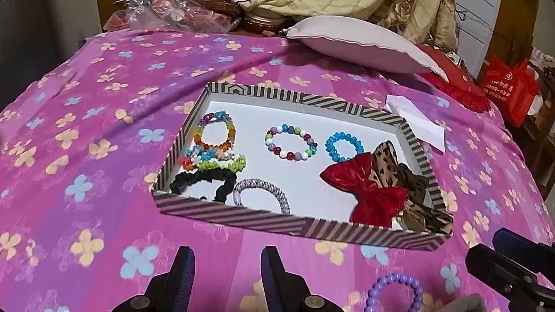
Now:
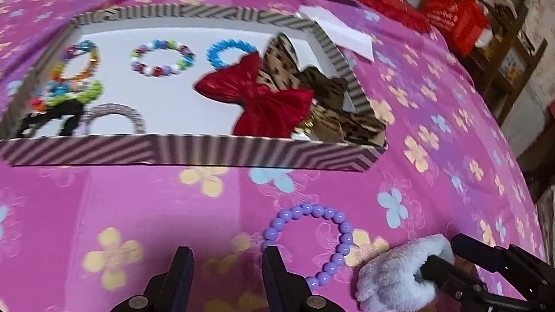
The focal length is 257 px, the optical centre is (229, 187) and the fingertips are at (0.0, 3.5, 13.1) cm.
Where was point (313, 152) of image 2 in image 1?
[405, 237]
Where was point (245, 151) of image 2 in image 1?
[363, 235]
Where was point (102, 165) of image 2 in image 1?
[255, 230]
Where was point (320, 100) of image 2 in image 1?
[409, 195]
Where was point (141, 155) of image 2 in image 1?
[292, 229]
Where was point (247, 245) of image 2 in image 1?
[357, 300]
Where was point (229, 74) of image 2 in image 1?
[348, 169]
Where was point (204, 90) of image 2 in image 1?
[328, 179]
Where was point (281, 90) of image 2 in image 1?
[384, 186]
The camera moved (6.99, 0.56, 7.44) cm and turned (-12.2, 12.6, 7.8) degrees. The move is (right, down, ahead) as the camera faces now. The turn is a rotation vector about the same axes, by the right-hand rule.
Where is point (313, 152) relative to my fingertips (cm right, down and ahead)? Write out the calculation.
Match in image 1: (405, 237)
Lens distortion: too large to triangulate
Depth ≈ 18.0 cm
Right of the camera ≈ 6.1 cm
Down from the camera ≈ -2.6 cm
From the fingertips = (right, down, depth) - fingertips = (6.1, -2.6, 18.0) - (0.0, 3.5, 13.1) = (6.1, -6.1, 4.9) cm
Is that point where the fingertips would close? no
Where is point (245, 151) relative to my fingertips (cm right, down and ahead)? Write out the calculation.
Match in image 1: (363, 235)
Lens distortion: too large to triangulate
Depth ≈ 17.6 cm
Right of the camera = (x - centre x) × depth / focal length = (245 - 229) × 17.6 / 257 = 1.1 cm
Down from the camera = (y - centre y) × depth / focal length = (151 - 187) × 17.6 / 257 = -2.5 cm
From the fingertips = (right, down, depth) - fingertips = (1.1, -2.5, 17.6) - (0.0, 3.5, 13.1) = (1.1, -6.0, 4.5) cm
Is that point where the fingertips would close? no
